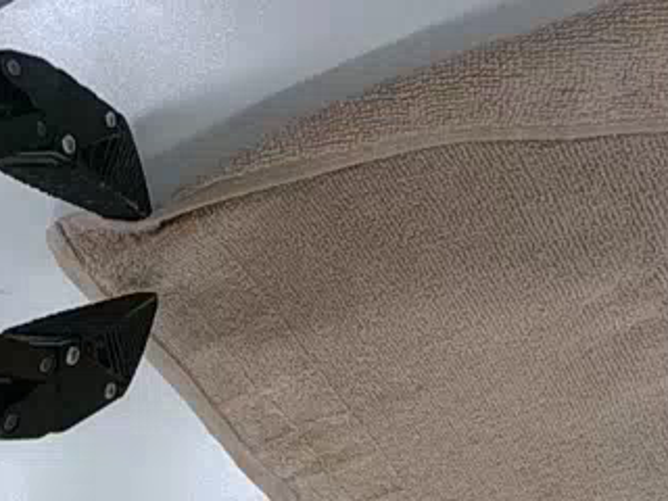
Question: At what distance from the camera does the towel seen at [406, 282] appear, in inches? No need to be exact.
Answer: around 8 in

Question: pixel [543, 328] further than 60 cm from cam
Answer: no

